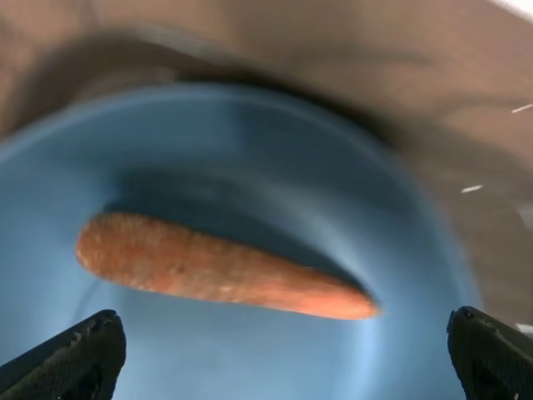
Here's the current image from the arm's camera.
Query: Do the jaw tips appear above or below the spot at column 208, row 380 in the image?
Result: above
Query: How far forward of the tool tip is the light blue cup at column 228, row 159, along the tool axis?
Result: 7.3cm
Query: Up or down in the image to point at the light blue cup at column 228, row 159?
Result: up
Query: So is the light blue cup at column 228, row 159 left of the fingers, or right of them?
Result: left
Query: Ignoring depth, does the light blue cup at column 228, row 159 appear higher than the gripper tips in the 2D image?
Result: yes
